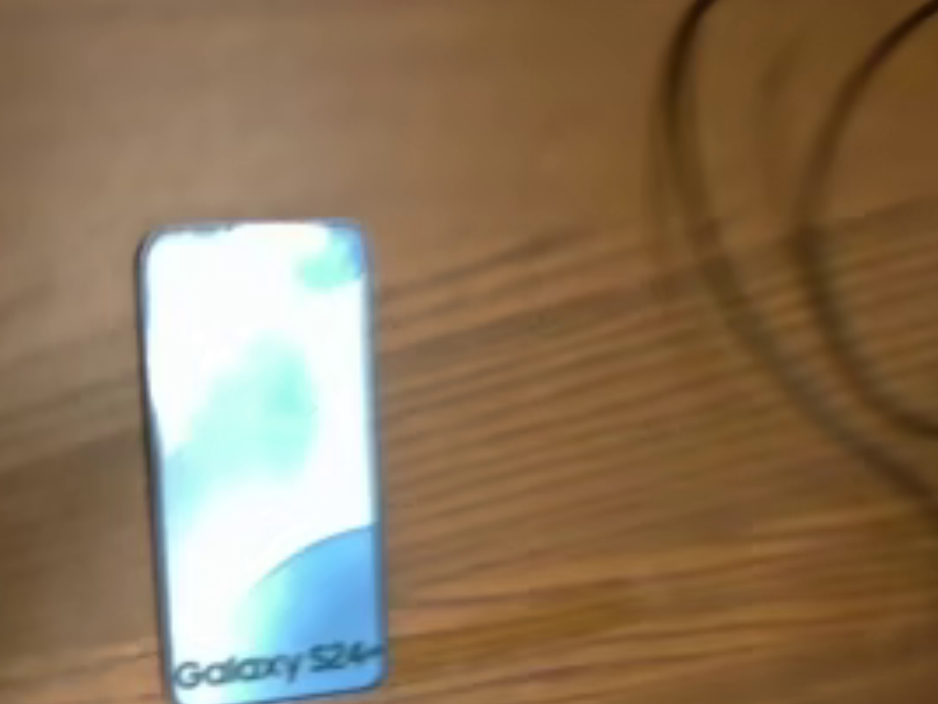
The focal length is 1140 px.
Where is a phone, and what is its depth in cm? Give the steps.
Location: (253, 288)
Edge pixels: (251, 221), (275, 701)
Apparent size = √((275 - 251)² + (701 - 221)²) = 481 px
Real size ≈ 16.0 cm
Distance = focal length × real size / apparent size = 1140 × 16.0 / 481 = 37.9 cm
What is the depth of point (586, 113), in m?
0.411
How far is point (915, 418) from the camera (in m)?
0.455
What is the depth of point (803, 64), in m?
0.433
